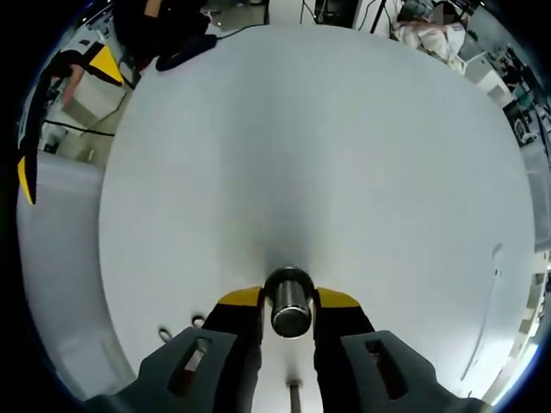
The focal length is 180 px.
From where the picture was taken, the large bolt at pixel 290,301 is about 78 mm away.
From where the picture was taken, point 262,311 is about 84 mm away.
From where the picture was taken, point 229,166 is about 151 mm away.
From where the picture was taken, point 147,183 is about 151 mm away.
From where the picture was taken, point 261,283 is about 134 mm away.
